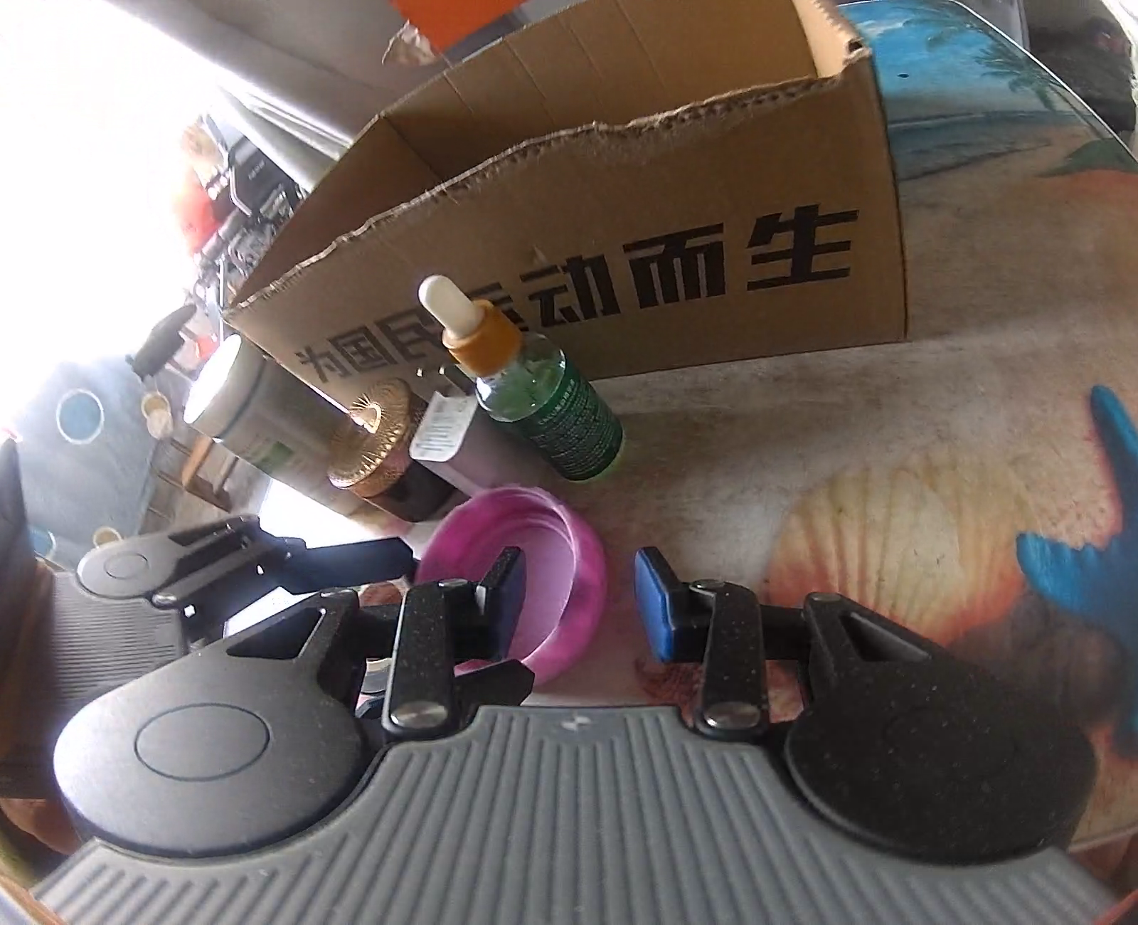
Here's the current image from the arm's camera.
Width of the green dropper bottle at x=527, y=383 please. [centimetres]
3.2 cm.
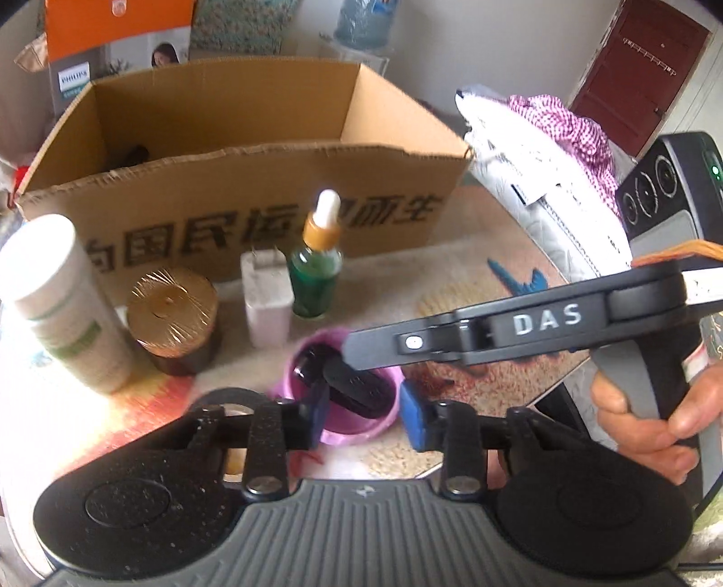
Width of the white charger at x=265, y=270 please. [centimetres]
2.9 cm.
